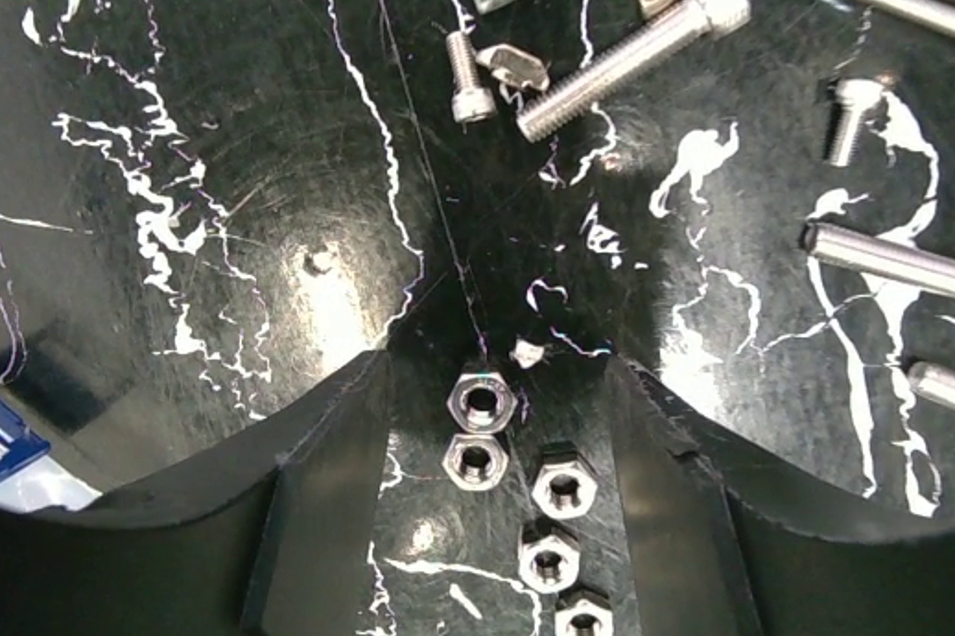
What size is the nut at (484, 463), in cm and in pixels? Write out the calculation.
Physical span ≈ 1.4 cm
Edge pixels: (443, 460), (507, 466)
Apparent span = sqrt((507 - 443)^2 + (466 - 460)^2) = 64 px
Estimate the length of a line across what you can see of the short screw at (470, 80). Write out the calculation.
Physical span ≈ 1.7 cm
Edge pixels: (467, 36), (474, 121)
Apparent span = sqrt((474 - 467)^2 + (121 - 36)^2) = 85 px
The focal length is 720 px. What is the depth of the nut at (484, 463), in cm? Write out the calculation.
Depth = focal length * physical span / apparent span = 720 * 1.4 / 64 = 15.7 cm
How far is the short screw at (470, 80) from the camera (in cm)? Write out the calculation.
Depth = focal length * physical span / apparent span = 720 * 1.7 / 85 = 14.4 cm
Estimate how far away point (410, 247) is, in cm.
15.4
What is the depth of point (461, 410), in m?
0.158
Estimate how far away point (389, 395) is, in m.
0.147
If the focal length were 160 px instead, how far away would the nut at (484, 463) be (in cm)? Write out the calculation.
Depth = focal length * physical span / apparent span = 160 * 1.4 / 64 = 3.5 cm
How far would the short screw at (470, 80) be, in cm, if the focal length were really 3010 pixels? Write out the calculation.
Depth = focal length * physical span / apparent span = 3010 * 1.7 / 85 = 60.2 cm
